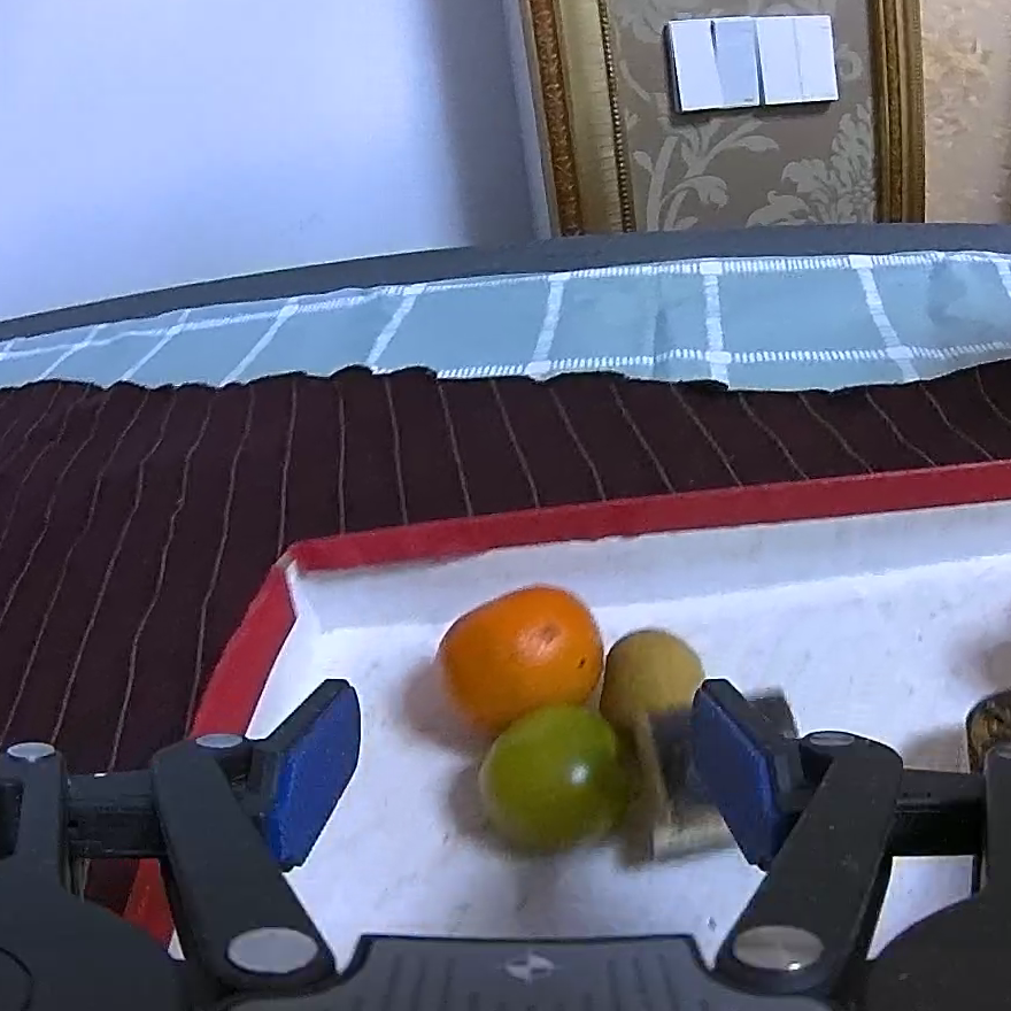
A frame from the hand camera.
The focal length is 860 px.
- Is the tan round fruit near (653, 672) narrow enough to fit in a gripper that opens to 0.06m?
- yes
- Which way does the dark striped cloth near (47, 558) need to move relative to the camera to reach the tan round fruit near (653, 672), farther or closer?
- closer
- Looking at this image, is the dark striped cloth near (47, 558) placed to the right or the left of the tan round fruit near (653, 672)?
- left
